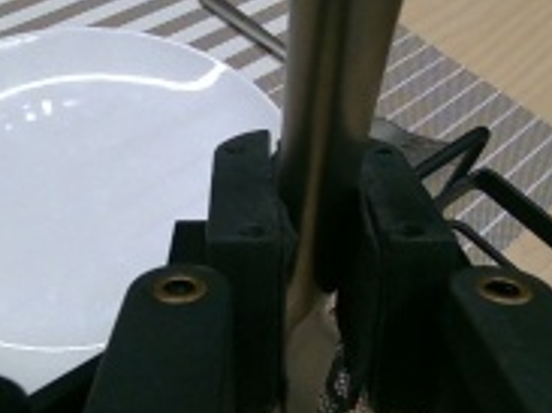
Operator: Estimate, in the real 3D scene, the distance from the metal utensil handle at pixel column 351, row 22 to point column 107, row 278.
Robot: 0.216m
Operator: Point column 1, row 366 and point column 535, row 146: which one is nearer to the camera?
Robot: point column 1, row 366
